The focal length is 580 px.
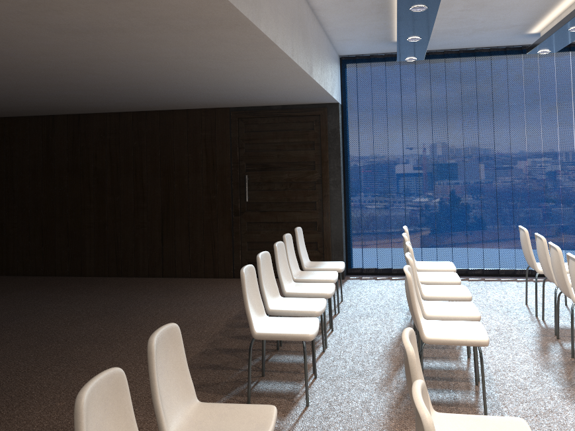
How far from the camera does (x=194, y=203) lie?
8492 mm

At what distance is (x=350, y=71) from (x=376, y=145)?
1121 millimetres

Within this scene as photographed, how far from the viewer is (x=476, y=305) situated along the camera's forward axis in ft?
21.9

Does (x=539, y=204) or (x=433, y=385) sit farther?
(x=539, y=204)

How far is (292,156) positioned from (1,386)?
468 centimetres

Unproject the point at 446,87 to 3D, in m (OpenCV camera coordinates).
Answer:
(2.21, -1.77, 7.88)

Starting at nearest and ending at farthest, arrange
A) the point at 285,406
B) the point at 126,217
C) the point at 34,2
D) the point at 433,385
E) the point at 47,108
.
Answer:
the point at 34,2, the point at 285,406, the point at 433,385, the point at 47,108, the point at 126,217

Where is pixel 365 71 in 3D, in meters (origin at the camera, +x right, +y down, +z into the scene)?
(1.12, -2.06, 8.09)

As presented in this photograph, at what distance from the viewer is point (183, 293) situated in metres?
7.67

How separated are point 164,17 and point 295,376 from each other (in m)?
2.97

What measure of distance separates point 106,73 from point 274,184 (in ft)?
12.5

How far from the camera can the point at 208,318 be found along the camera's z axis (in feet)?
21.1

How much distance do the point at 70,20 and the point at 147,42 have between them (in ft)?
2.20

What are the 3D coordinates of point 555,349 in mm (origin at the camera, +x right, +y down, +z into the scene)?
(2297, 1133, 5174)

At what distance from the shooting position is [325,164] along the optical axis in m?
8.09

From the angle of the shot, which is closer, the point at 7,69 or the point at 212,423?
the point at 212,423

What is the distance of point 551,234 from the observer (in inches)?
309

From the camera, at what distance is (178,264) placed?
28.3 feet

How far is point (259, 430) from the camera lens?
2.80m

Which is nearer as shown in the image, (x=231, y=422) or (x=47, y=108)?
(x=231, y=422)

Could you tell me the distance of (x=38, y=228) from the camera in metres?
9.00

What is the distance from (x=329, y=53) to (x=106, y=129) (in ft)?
12.3

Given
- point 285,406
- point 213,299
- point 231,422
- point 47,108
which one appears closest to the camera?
point 231,422
